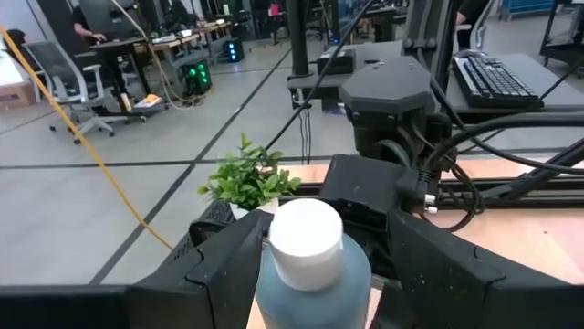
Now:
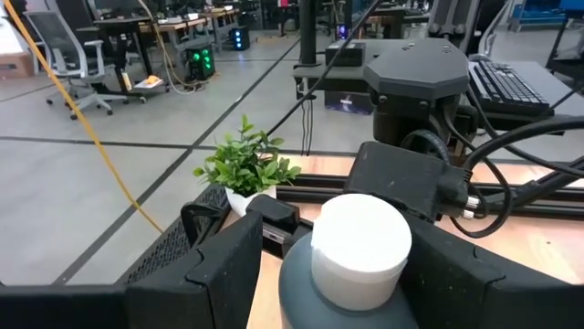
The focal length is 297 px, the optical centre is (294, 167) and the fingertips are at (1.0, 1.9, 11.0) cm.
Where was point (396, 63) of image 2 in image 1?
[366, 83]
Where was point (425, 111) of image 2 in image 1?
[394, 124]
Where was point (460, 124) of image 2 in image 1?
[434, 130]
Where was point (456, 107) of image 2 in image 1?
[425, 117]
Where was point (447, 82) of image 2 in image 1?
[410, 98]
